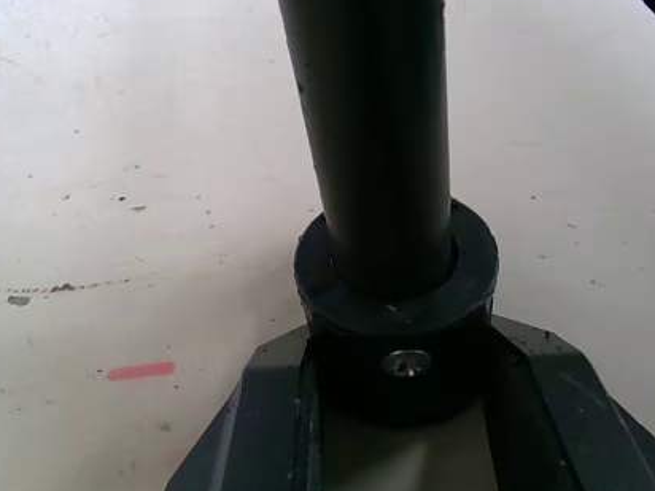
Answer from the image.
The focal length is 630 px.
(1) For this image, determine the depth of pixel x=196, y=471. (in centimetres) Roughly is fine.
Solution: 6
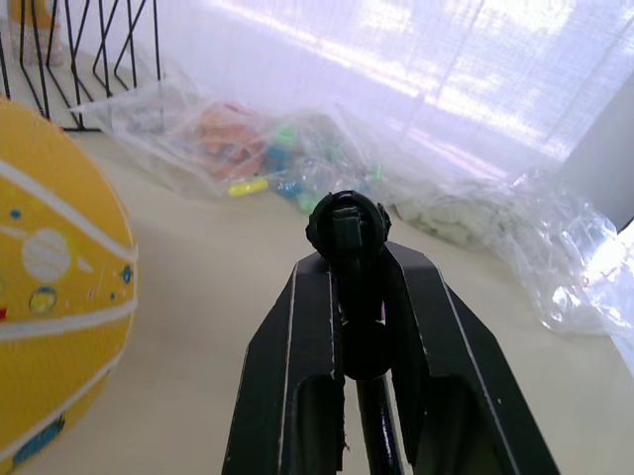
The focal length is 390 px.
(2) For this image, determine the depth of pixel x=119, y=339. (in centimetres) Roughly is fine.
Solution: 17
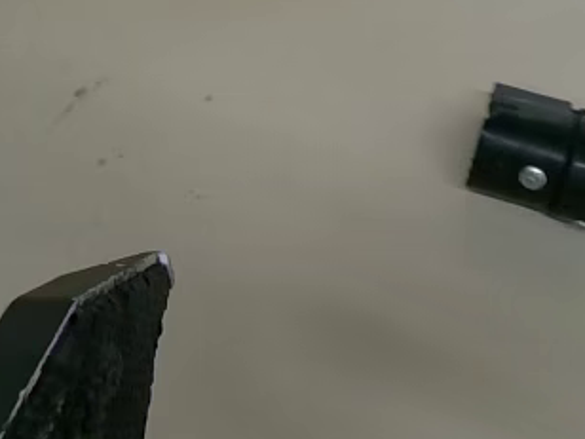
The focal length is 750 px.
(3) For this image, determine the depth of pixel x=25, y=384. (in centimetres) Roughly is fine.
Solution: 7
